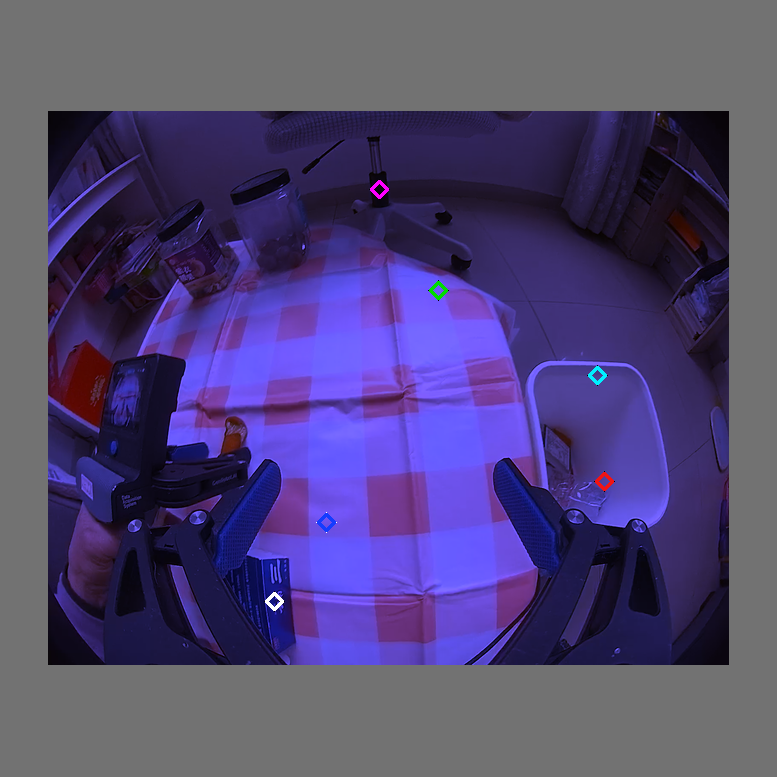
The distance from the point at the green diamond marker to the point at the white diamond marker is 396 millimetres.
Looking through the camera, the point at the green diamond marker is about 328 millimetres away.
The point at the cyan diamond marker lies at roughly 271 millimetres from the camera.
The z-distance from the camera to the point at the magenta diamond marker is 594 millimetres.
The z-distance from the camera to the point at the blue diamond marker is 215 millimetres.
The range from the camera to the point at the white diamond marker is 156 millimetres.
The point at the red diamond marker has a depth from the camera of 318 millimetres.
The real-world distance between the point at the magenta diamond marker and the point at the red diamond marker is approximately 878 millimetres.
